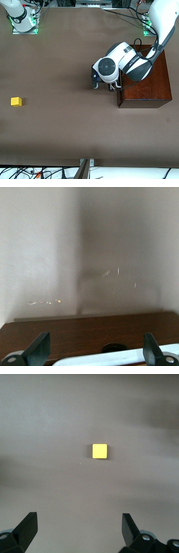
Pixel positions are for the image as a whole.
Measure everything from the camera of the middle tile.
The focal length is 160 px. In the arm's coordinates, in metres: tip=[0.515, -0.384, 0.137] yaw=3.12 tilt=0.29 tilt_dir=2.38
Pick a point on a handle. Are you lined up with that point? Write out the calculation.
Handle: pixel (118, 360)
Spot straight below the gripper: (84, 289)
Error right in the image ≈ 0.022 m
Error up in the image ≈ -0.034 m
Image right, in the arm's axes = (cos(yaw), sin(yaw)) = (cos(3.12), sin(3.12)) = (-1.000, 0.022)
Image up, in the arm's axes = (-sin(yaw), cos(yaw)) = (-0.022, -1.000)
Move = error right * image right + error up * image up = 0.022 * (-1.000, 0.022) + (-0.034) * (-0.022, -1.000) = (-0.021, 0.034) m
Goal = tip + move = (0.515, -0.384) + (-0.021, 0.034) = (0.494, -0.350) m
Distance to move = sqrt((-0.021)^2 + 0.034^2) = 0.040 m
Lined up (within 0.02 m)? 0.040 >= 0.02, so no
